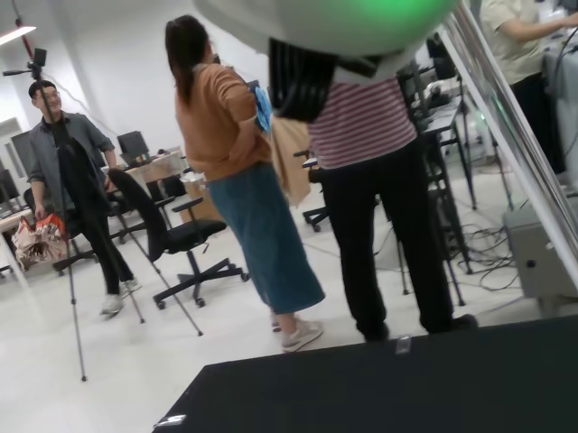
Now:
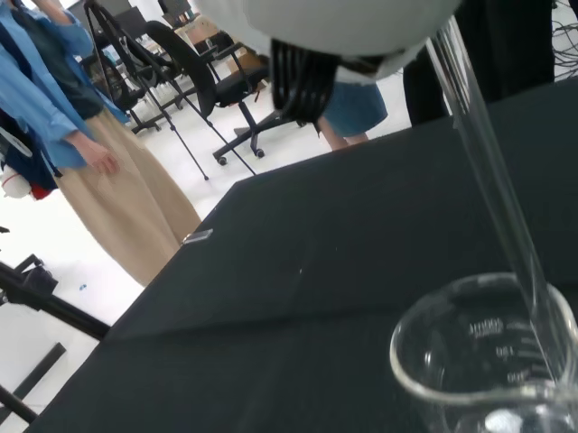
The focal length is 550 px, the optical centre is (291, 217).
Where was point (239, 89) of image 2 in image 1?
[190, 240]
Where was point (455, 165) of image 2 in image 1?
[399, 388]
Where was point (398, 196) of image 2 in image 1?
[354, 410]
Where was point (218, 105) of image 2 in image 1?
[166, 251]
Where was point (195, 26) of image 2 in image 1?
[151, 168]
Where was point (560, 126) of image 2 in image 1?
[477, 369]
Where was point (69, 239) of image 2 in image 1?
out of view
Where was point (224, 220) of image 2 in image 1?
[196, 405]
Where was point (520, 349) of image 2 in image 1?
out of view
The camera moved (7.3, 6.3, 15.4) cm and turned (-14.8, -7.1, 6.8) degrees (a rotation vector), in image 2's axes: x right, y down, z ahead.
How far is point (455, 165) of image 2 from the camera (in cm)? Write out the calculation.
In image 1: (399, 388)
Lens distortion: small
Corrected for the turn = (399, 388) rotated by (14.8, 7.1, -6.8) degrees = (477, 226)
Disparity in y = 226 - 165 = 61 px
Pixels from centre = 226 - 217 = 9 px
Depth = (focal length * move down - pixels from centre * move ahead) / disparity = (550 * 6.3 - 9 * 15.4) / 61 = (3465 - 138.6) / 61 = 3326.4 / 61 = 54.5 cm
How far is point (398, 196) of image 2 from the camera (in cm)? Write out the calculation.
In image 1: (354, 410)
Lens distortion: small
Corrected for the turn = (354, 410) rotated by (14.8, 7.1, -6.8) degrees = (433, 251)
Disparity in y = 251 - 196 = 55 px
Pixels from centre = 251 - 217 = 34 px
Depth = (focal length * move down - pixels from centre * move ahead) / disparity = (550 * 6.3 - 34 * 15.4) / 55 = (3465 - 523.6) / 55 = 2941.4 / 55 = 53.5 cm
